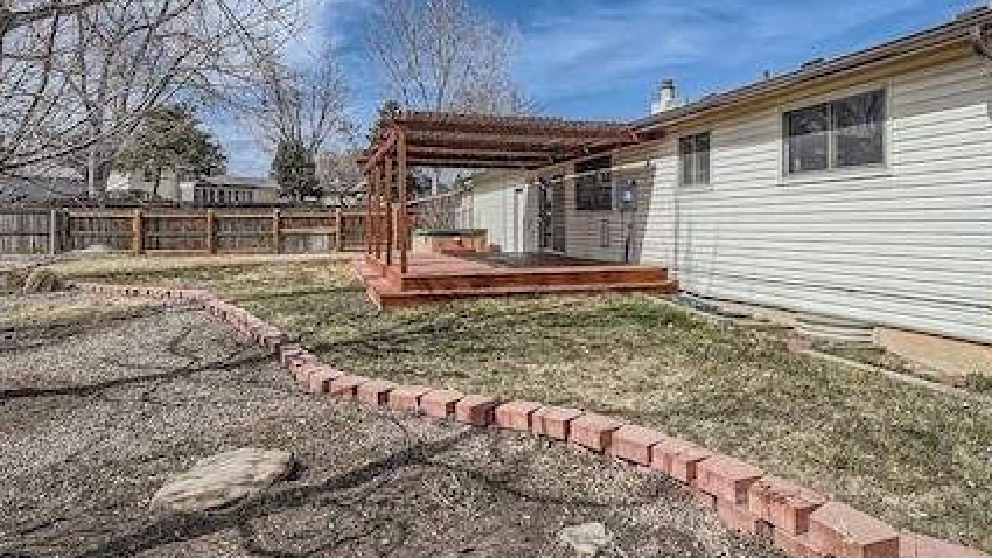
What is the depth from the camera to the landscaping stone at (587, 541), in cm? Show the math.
Opposite edges: (558, 538), (611, 538)
Actual span across the line of sight: about 19.5 cm
Span in pixels = 611 - 558 = 53 px
Focal length: about 630 px
Depth = focal length * actual span / span in pixels = 630 * 19.5 / 53 = 231.8 cm
